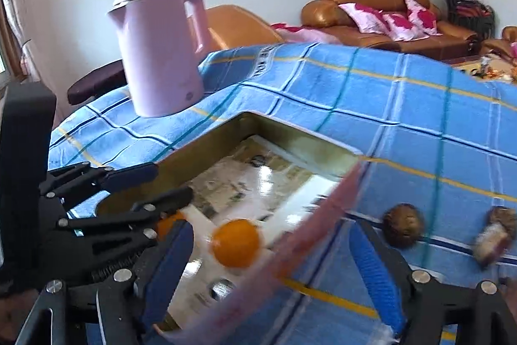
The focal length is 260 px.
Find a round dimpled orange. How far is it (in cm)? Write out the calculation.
Pixel: (235, 241)
Endpoints: (210, 243), (261, 243)
Size in the image = 261 - 210 = 51 px
Actual size ~ 3.7 cm
Distance from the camera = focal length * actual size / size in the image = 260 * 3.7 / 51 = 18.9 cm
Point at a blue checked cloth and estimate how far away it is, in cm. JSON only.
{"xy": [452, 144], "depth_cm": 26.1}
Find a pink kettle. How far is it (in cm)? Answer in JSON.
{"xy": [160, 51], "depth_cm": 35.7}
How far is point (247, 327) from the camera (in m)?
0.147
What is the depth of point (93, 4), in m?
1.456
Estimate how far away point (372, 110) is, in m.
0.329
